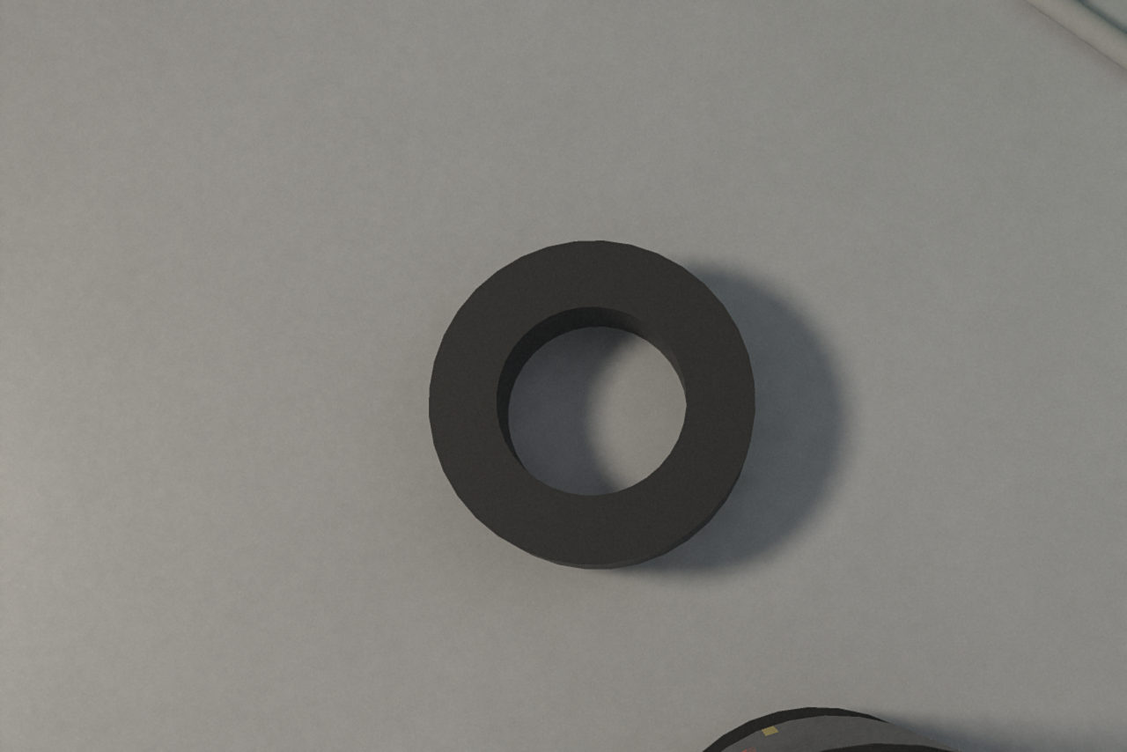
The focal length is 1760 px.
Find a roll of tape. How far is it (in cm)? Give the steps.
Pixel: (555, 309)
Endpoints: (450, 323), (735, 482)
Size in the image = sqrt((735 - 450)^2 + (482 - 323)^2) = 326 px
Physical size ≈ 5.5 cm
Distance = focal length * physical size / size in the image = 1760 * 5.5 / 326 = 29.7 cm
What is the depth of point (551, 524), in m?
0.293
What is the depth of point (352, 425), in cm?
31.7
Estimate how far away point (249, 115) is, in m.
0.328
